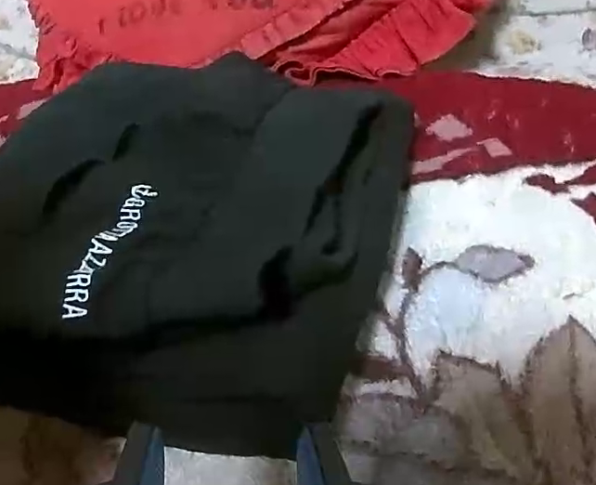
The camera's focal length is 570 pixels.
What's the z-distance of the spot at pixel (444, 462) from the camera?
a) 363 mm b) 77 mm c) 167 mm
c

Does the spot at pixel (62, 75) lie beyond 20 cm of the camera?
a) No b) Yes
b

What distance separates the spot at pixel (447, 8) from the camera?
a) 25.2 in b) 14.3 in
b

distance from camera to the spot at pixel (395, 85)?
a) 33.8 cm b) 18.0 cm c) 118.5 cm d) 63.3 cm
a

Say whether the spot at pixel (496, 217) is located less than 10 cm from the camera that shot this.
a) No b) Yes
a

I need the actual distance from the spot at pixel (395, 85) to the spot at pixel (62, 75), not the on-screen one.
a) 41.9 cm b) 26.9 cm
b

